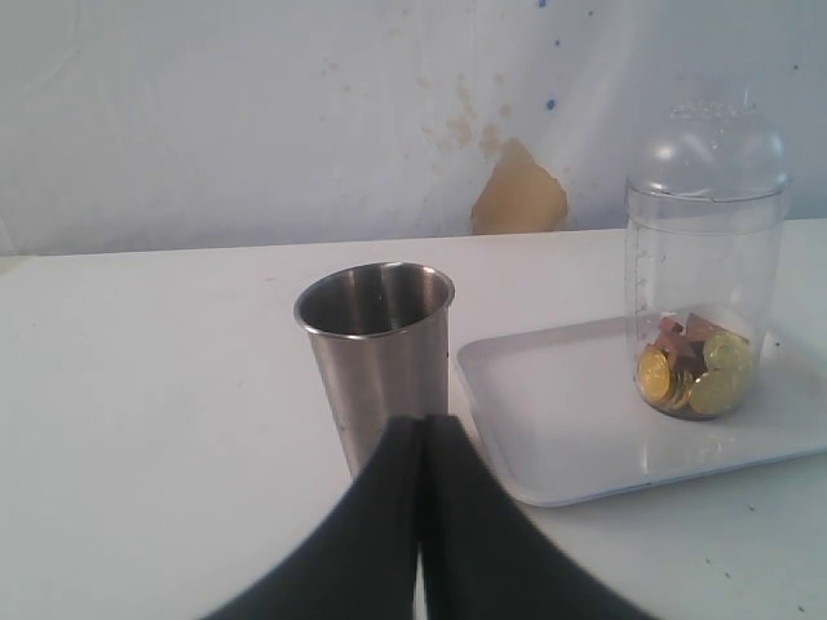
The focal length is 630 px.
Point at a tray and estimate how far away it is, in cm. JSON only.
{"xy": [569, 428], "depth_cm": 40.6}
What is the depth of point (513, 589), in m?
0.065
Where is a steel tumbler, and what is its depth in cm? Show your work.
Pixel: (376, 355)
Edges: (323, 383), (447, 339)
Size in the image = sqrt((447 - 323)^2 + (383 - 339)^2) = 132 px
Physical size ≈ 7.0 cm
Depth = focal length * physical size / size in the image = 630 * 7.0 / 132 = 33.4 cm
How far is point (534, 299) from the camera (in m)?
0.563
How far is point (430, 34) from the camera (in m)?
0.647
